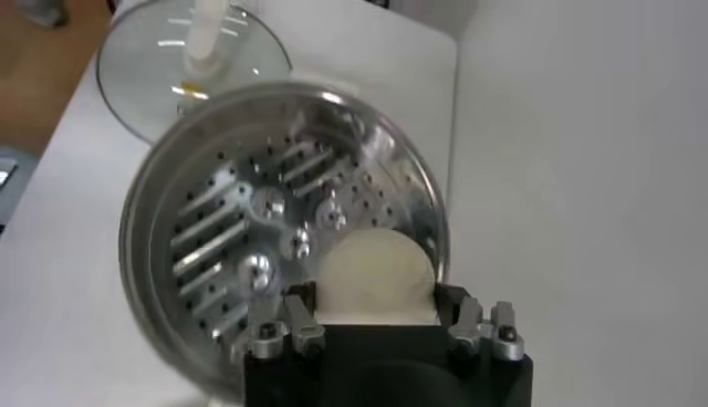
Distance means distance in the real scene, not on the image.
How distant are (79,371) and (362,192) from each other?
0.396 metres

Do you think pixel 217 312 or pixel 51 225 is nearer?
pixel 217 312

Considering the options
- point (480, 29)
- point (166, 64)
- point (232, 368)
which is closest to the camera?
point (232, 368)

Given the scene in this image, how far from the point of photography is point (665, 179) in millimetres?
296

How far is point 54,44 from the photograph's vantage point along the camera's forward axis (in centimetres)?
125.4

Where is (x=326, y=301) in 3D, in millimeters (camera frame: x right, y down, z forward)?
(-20, 60, 228)

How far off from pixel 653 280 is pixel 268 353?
1.008 feet

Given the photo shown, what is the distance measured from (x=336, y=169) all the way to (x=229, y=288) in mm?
176

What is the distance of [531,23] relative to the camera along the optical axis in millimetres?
519

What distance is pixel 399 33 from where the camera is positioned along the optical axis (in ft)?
2.359

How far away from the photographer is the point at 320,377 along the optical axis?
13.3cm

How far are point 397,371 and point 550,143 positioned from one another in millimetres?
390

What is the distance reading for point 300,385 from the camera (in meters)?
0.130

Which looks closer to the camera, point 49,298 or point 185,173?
point 185,173

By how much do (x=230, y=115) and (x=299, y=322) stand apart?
271 millimetres

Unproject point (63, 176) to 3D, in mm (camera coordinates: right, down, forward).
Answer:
(-393, -38, 479)

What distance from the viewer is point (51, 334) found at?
0.428 m

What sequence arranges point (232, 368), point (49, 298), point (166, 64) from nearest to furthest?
point (232, 368) < point (49, 298) < point (166, 64)

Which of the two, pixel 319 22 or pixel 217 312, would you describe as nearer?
pixel 217 312

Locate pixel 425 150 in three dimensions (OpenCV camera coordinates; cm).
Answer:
(12.3, -9.9, 66.1)

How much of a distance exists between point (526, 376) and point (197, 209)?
1.099 ft

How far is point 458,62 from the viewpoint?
735 mm

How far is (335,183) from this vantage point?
0.426 meters
